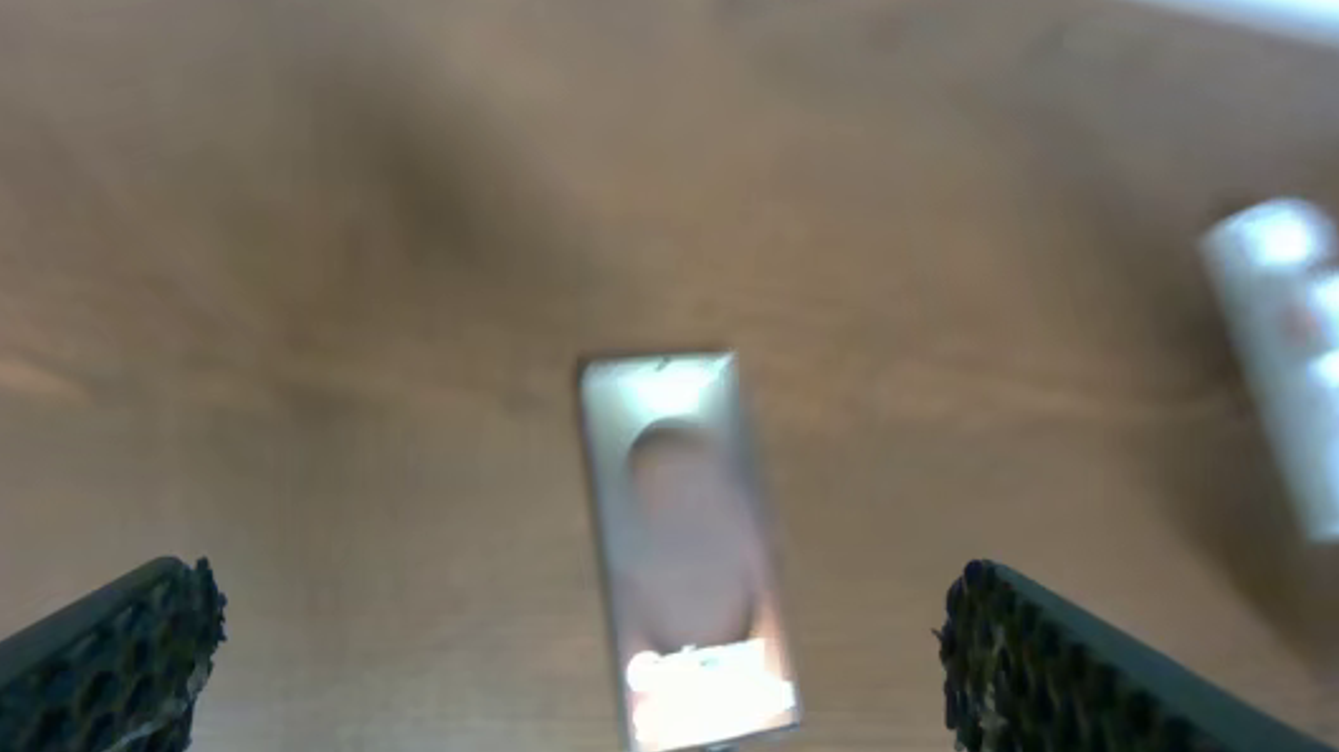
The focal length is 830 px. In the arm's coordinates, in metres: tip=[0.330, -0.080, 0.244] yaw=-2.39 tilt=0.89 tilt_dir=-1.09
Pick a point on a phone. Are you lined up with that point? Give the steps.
Phone: pixel (682, 515)
Spot straight below the gripper: (376, 642)
Gap right in the picture ≈ 0.129 m
Gap up in the picture ≈ 0.055 m
Picture right, in the arm's axes = (cos(yaw), sin(yaw)) = (cos(-2.39), sin(-2.39)) = (-0.731, -0.683)
Picture up, in the arm's axes = (-sin(yaw), cos(yaw)) = (0.683, -0.731)
Move = gap right · picture right + gap up · picture up = 0.129 · (-0.731, -0.683) + 0.055 · (0.683, -0.731) = (-0.057, -0.128) m
Goal = tip + move = (0.330, -0.080) + (-0.057, -0.128) = (0.273, -0.208) m
Length of the move = √((-0.057)² + (-0.128)²) = 0.140 m
Lined up (within 0.02 m)? 0.140 ≥ 0.02, so no
